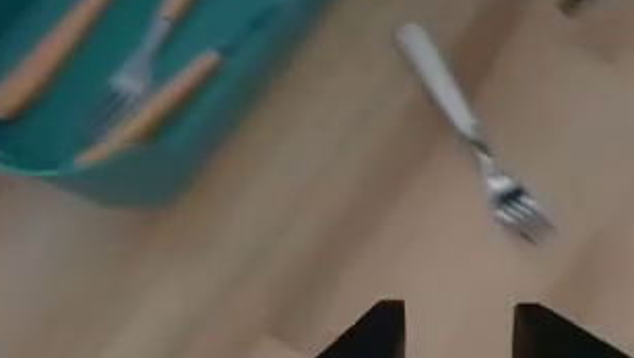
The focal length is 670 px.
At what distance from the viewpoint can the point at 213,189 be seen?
1.390ft

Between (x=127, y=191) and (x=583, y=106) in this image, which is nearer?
(x=127, y=191)

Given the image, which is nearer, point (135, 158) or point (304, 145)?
point (135, 158)

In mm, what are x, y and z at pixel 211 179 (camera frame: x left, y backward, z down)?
(63, -426, 1)

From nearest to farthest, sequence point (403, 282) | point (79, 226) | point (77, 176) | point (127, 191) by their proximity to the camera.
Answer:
point (77, 176) → point (127, 191) → point (403, 282) → point (79, 226)

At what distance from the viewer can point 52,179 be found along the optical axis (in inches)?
12.30

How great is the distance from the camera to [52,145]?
1.421 ft

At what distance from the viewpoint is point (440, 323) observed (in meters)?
0.386

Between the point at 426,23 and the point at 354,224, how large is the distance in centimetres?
14.7

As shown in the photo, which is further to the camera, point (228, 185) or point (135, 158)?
point (228, 185)

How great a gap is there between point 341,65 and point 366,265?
134 mm

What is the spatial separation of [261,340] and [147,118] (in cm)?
15.1

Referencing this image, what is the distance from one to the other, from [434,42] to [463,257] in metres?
0.146

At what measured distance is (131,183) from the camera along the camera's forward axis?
0.350 meters

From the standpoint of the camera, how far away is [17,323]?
0.406 meters

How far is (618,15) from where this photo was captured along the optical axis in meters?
0.442

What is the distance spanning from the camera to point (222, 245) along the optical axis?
41.2 cm

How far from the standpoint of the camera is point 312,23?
0.448m

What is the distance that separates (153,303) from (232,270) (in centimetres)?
4.9

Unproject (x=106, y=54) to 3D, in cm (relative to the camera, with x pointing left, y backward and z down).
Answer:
(13.2, -45.3, -7.8)

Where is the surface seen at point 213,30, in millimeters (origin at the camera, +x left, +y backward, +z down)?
(65, -455, -96)

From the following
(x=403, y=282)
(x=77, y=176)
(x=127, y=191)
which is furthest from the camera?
(x=403, y=282)

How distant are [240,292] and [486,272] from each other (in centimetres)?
14.7
